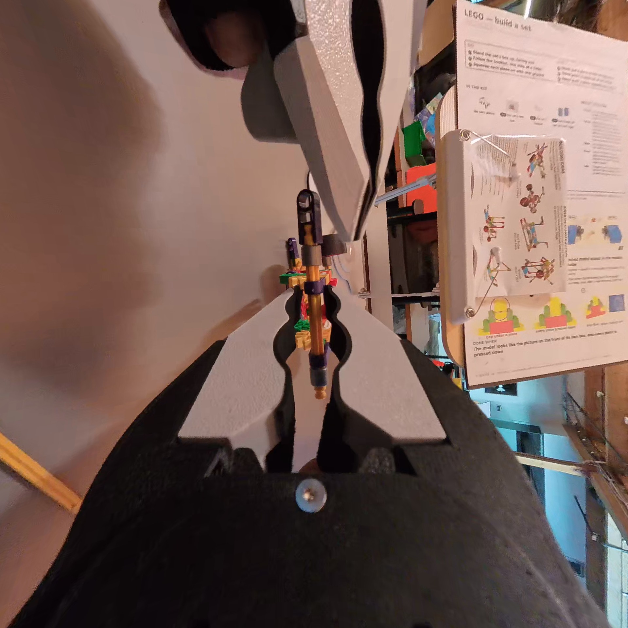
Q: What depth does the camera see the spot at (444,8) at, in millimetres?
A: 1531 mm from the camera.
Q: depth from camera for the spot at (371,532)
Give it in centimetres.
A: I'd say 4.5 cm.
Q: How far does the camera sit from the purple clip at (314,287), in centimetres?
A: 12.4 cm, roughly.
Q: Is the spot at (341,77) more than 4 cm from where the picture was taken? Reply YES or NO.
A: YES
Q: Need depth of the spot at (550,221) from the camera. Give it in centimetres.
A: The camera is 32.0 cm from the spot at (550,221).
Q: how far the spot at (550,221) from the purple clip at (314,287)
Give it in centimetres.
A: I'd say 36.2 cm.
